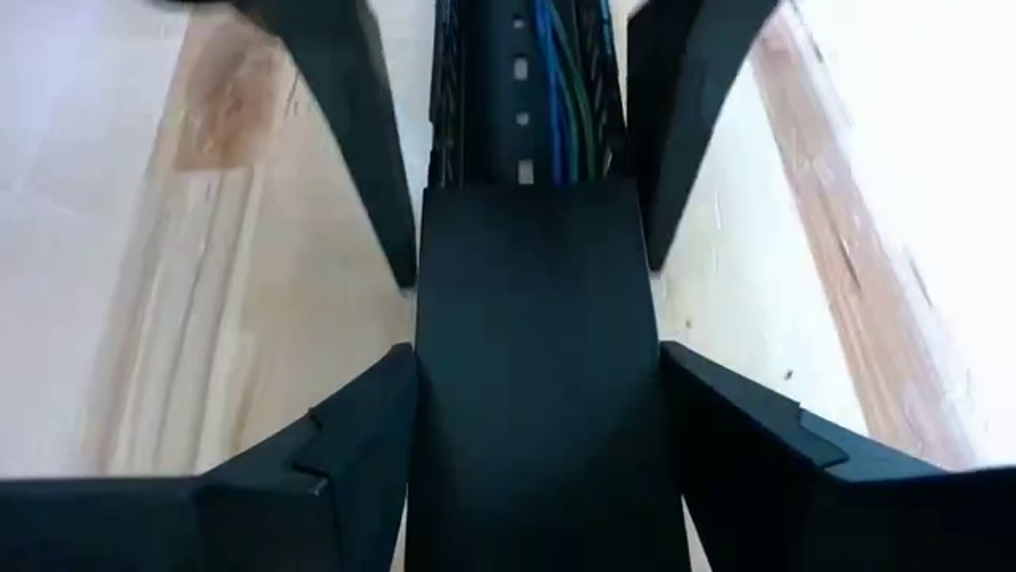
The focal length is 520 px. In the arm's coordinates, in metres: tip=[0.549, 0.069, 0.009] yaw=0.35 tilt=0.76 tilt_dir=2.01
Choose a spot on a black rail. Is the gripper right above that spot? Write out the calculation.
Black rail: pixel (532, 350)
Where the gripper would land: (558, 371)
Gap right in the image ≈ -0.005 m
Gap up in the image ≈ 0.000 m
Image right, in the arm's axes = (cos(yaw), sin(yaw)) = (cos(0.35), sin(0.35)) = (0.939, 0.343)
Image up, in the arm's axes = (-sin(yaw), cos(yaw)) = (-0.343, 0.939)
Move = gap right * image right + gap up * image up = -0.005 * (0.939, 0.343) + 0.000 * (-0.343, 0.939) = (-0.005, -0.002) m
Goal = tip + move = (0.549, 0.069) + (-0.005, -0.002) = (0.544, 0.067) m
Length of the move = sqrt((-0.005)^2 + (-0.002)^2) = 0.005 m
Lined up (within 0.02 m)? 0.005 < 0.02, so yes
